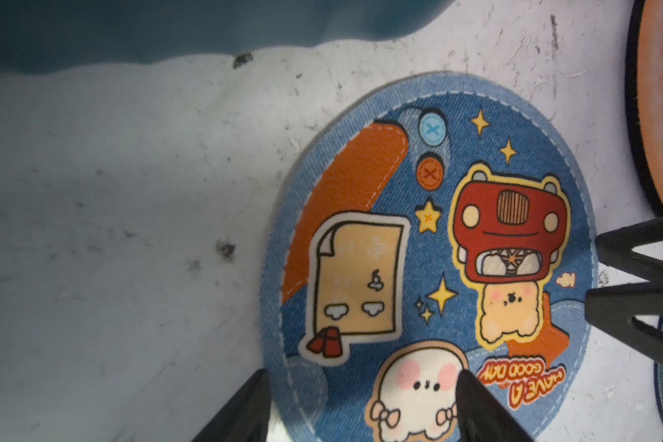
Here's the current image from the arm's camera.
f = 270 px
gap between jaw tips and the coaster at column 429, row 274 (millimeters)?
47 millimeters
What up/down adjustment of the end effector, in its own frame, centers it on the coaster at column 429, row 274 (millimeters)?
up: 22 millimeters
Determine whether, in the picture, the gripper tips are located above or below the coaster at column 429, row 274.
below
